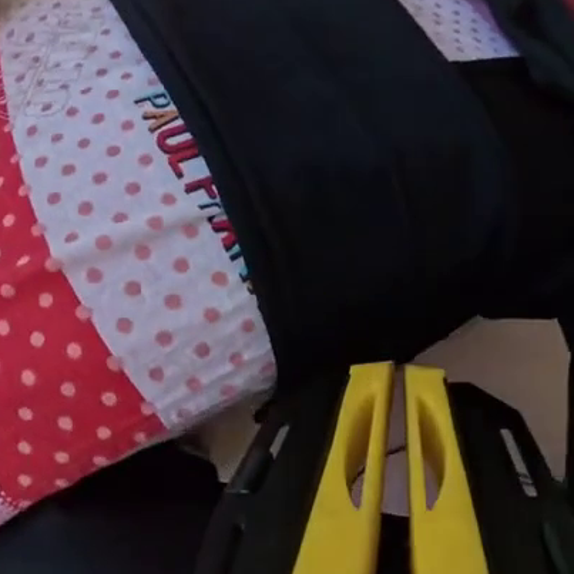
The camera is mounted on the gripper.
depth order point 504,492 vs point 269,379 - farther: Point 269,379.
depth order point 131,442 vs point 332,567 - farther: Point 131,442.
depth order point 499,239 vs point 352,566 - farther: Point 499,239.
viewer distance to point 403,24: 11.5in.
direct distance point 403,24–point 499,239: 7.7in.
